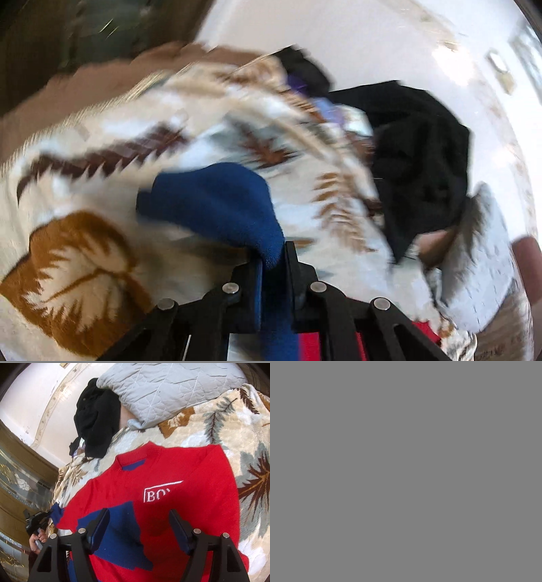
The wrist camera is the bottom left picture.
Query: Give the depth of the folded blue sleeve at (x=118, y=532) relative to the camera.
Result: roughly 15.9 cm
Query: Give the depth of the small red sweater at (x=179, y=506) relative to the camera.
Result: roughly 14.0 cm
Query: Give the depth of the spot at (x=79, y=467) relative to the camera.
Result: roughly 51.0 cm
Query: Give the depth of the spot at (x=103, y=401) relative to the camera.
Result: roughly 39.5 cm
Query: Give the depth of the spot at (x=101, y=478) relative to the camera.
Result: roughly 30.9 cm
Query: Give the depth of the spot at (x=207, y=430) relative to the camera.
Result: roughly 18.4 cm
